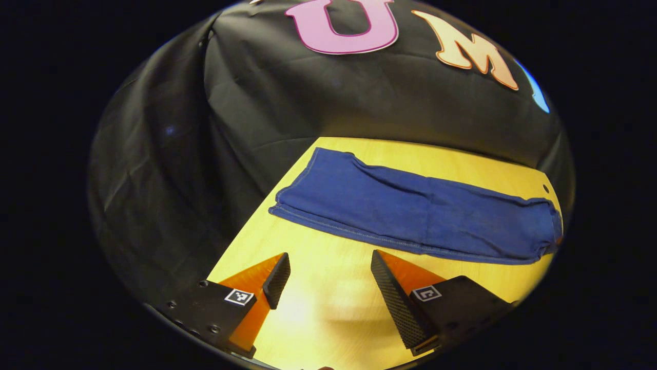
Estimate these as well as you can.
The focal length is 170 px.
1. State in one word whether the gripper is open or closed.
Open
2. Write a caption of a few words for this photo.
Gripper facing a folded blue cloth
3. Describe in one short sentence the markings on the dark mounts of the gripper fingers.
Each mount has a small square black-and-white marker on it.
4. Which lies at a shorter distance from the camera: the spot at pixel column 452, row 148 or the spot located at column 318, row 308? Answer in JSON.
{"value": "spot located at column 318, row 308"}
